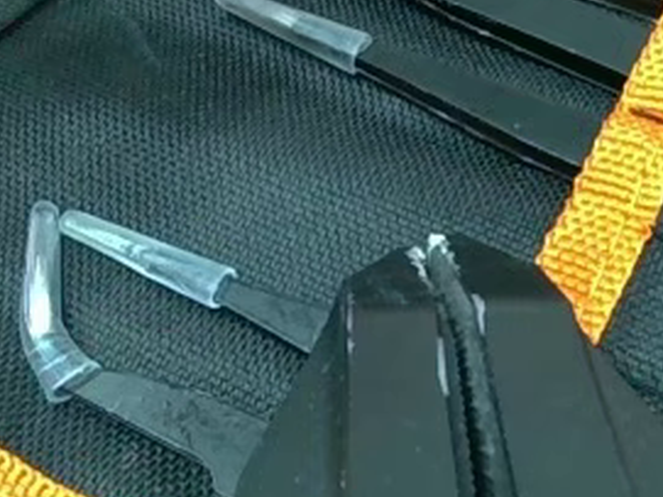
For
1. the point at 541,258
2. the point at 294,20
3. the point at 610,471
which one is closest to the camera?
the point at 610,471

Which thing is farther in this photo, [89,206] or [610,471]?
[89,206]

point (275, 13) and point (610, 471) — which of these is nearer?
point (610, 471)

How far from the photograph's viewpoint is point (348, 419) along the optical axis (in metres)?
0.067

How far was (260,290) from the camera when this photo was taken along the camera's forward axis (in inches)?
4.39

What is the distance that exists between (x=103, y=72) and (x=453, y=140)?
0.160 ft

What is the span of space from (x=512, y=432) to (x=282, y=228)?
0.182ft

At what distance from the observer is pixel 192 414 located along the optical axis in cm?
10.5

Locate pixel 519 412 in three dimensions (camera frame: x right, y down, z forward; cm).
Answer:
(1.3, 1.1, 6.8)

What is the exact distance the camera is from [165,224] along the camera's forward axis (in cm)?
11.7

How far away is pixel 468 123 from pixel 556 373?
54 millimetres

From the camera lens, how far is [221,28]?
13.4 cm

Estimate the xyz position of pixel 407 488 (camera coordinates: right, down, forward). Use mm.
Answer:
(5, 15, 62)

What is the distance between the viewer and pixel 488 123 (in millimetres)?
117

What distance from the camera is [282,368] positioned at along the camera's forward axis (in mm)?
108

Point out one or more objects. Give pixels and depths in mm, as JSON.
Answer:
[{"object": "bent-tip tweezer", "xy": [143, 402], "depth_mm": 105}]

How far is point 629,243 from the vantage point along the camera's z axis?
10.5 centimetres

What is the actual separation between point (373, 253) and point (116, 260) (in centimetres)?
3.1
